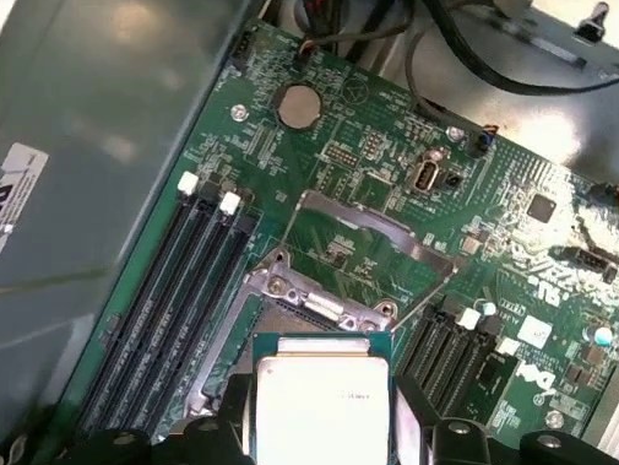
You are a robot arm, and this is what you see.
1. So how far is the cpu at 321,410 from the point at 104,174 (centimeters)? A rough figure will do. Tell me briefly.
Straight line: 11 centimetres.
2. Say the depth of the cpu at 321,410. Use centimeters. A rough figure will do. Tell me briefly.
Maybe 14 centimetres.
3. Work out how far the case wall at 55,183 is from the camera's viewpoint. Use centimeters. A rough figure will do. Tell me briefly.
It's 13 centimetres away.
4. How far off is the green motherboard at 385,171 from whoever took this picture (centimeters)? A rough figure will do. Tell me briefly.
About 23 centimetres.
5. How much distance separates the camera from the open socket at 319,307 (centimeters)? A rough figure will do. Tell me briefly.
22 centimetres from the camera.
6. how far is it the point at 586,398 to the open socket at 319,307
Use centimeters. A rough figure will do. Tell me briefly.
approx 13 centimetres
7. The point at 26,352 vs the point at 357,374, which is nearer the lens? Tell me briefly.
It's the point at 357,374.
